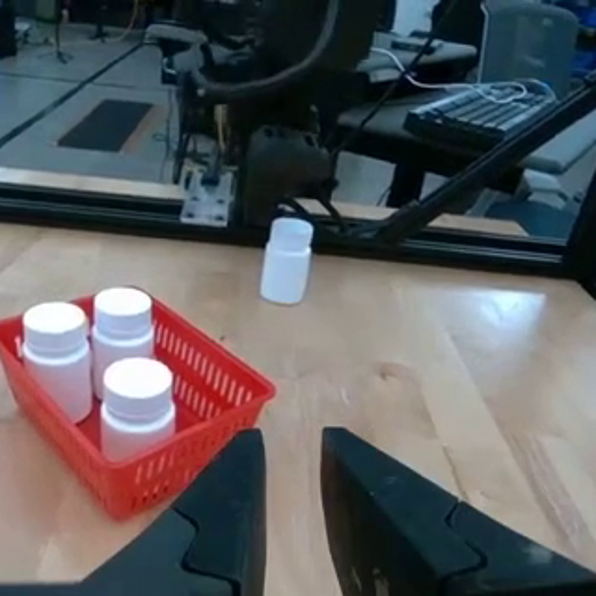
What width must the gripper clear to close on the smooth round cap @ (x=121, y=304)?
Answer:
Approx. 3.3 centimeters
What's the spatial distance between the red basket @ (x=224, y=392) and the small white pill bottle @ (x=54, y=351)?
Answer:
Approx. 10.5 centimeters
